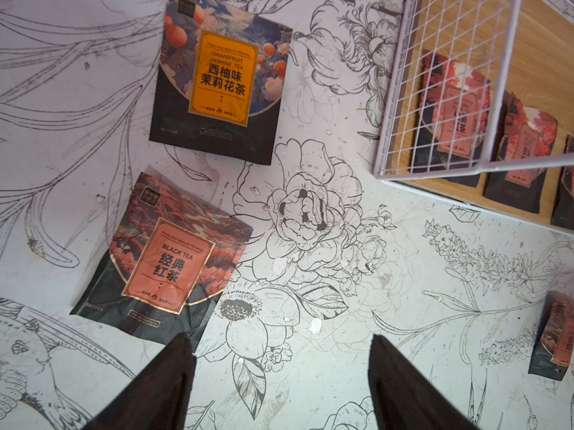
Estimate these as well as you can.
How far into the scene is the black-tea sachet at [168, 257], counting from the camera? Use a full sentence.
The black-tea sachet at [168, 257] appears at a camera distance of 6.0 inches.

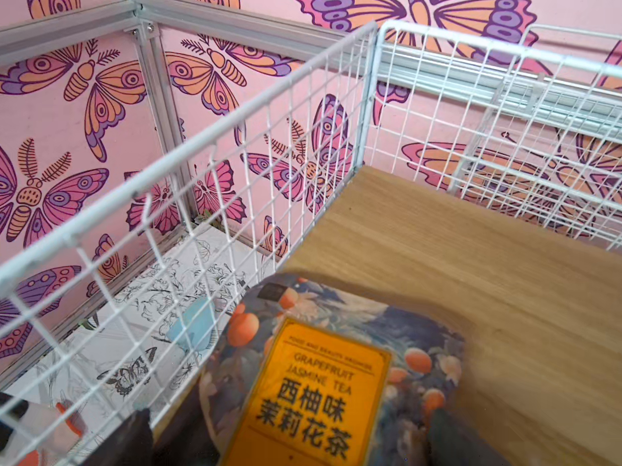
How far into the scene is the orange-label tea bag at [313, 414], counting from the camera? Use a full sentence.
The orange-label tea bag at [313, 414] appears at a camera distance of 3.7 inches.

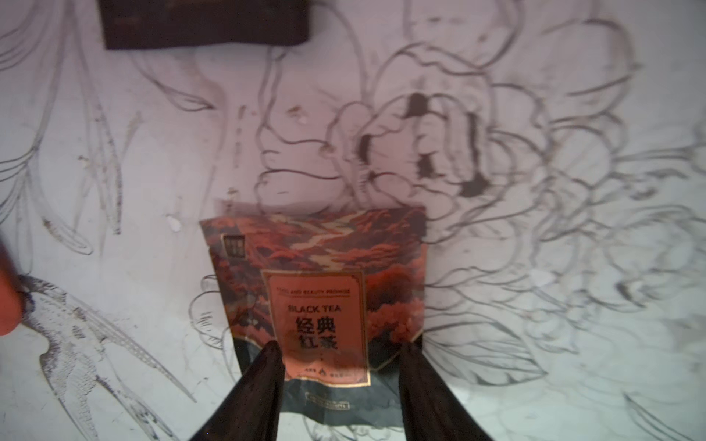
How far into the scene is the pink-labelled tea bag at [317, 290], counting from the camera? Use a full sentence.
The pink-labelled tea bag at [317, 290] appears at a camera distance of 3.3 inches.

